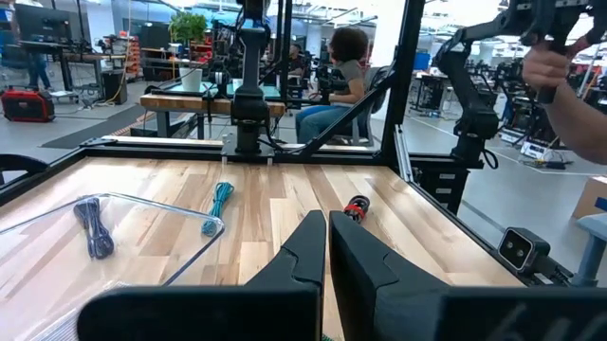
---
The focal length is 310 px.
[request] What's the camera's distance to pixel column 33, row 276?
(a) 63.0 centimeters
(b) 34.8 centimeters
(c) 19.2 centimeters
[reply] b
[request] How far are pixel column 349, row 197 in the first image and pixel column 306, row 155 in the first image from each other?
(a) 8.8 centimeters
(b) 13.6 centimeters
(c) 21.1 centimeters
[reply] c
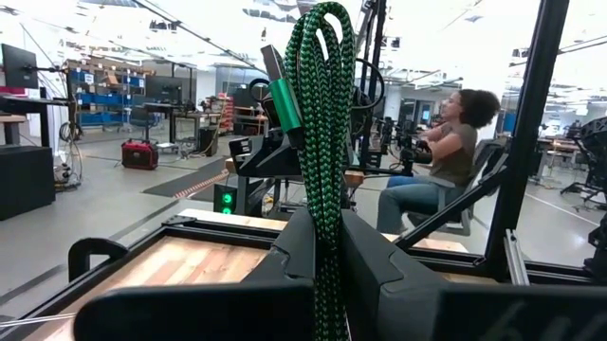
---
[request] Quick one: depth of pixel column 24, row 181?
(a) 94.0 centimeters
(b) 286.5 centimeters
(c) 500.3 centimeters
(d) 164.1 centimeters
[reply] b
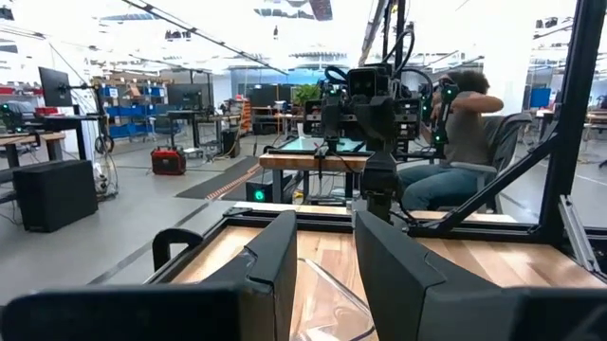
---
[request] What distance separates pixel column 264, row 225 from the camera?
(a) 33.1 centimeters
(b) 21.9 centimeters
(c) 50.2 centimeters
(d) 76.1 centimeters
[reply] d
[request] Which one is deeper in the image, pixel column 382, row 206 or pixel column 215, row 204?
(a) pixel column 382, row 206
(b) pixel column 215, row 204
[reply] b
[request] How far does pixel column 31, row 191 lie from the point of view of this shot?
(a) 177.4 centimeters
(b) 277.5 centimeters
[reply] b
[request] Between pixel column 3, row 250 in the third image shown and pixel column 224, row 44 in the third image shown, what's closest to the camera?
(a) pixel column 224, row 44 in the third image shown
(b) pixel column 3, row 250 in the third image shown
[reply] b
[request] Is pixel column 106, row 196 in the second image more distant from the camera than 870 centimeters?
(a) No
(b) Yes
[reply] a
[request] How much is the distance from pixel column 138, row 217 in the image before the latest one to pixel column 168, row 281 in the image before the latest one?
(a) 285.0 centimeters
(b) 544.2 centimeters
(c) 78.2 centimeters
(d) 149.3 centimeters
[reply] a
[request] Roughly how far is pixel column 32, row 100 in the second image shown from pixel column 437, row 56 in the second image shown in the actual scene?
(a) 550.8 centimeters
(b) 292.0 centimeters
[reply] a
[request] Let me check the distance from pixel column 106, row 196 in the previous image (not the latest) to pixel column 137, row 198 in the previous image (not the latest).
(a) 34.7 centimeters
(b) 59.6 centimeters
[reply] a
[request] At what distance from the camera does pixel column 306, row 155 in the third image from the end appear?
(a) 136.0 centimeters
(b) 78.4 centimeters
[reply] b
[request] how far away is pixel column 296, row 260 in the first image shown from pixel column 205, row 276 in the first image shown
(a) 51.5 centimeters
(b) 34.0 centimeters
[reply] b
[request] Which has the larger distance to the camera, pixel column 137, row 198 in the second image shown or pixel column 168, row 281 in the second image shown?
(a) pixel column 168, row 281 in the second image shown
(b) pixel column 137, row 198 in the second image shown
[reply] b
